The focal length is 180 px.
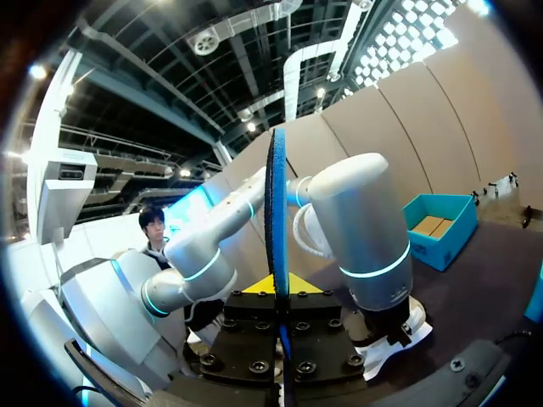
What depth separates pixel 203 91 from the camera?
3950 mm

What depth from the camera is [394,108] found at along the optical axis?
1.518 metres

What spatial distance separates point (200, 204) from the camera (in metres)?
1.853

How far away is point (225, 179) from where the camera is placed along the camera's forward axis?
2.056 metres

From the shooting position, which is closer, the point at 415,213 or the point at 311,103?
the point at 415,213

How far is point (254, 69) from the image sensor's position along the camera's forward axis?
13.028ft

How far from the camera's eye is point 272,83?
16.057 feet

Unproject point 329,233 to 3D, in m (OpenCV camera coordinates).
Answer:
(0.048, 0.026, 0.180)

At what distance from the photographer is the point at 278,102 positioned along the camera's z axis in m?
5.906

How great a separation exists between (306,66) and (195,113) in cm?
393.1

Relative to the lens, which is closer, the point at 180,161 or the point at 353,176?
the point at 353,176

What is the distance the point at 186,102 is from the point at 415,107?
503.4 cm

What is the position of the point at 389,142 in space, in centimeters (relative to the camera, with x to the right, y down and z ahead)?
(120.8, -75.3, 168.9)

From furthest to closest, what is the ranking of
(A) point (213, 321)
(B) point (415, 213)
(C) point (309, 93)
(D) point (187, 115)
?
(C) point (309, 93) → (D) point (187, 115) → (A) point (213, 321) → (B) point (415, 213)

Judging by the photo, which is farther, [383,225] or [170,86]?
[170,86]

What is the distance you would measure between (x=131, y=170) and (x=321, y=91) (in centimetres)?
690.0

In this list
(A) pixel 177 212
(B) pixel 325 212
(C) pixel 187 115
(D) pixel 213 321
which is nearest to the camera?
(B) pixel 325 212

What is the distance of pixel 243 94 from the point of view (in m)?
5.029

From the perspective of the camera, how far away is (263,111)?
595.3cm

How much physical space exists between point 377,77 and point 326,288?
613.4 centimetres

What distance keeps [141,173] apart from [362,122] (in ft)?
22.257

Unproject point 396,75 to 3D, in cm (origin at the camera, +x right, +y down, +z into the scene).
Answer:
(130.5, -153.2, 131.0)

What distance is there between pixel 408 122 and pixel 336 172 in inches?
84.57
